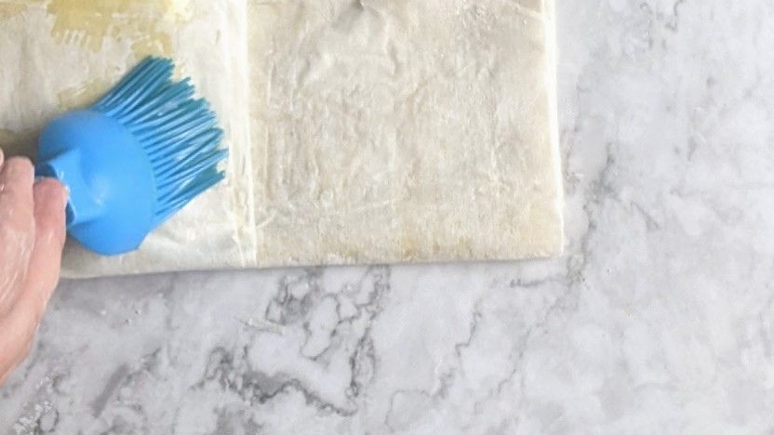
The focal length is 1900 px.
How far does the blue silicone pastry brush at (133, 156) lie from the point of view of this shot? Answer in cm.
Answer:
55.1
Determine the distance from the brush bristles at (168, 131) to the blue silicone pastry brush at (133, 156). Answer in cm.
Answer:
1.7
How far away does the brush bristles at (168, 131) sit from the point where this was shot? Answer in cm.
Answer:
56.2
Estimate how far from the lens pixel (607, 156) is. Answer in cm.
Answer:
60.8
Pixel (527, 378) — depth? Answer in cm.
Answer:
60.5
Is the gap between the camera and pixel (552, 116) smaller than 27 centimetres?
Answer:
nope
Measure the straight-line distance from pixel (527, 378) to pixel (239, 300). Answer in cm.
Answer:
9.5
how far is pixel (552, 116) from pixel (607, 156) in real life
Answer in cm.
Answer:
2.7
